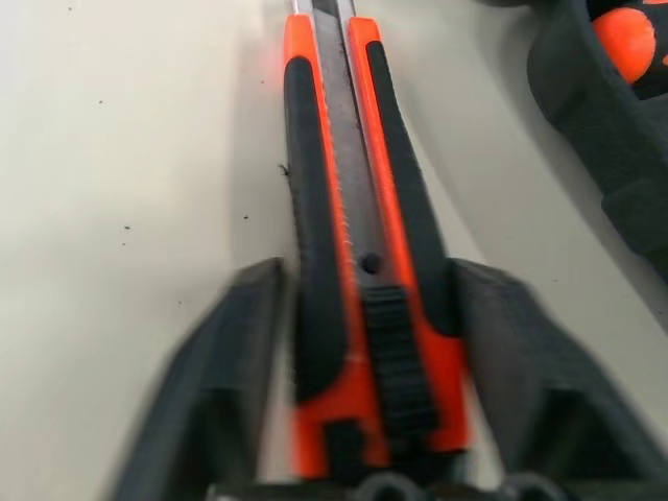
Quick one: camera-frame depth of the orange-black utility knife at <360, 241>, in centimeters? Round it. roughly 10 cm
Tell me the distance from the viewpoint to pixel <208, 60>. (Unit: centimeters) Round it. roughly 13 cm
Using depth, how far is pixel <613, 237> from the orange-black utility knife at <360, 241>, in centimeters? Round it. roughly 8 cm
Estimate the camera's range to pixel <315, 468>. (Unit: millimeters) roughly 75 mm
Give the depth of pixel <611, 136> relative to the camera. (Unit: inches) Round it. roughly 5 in
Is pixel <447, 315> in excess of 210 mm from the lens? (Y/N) N
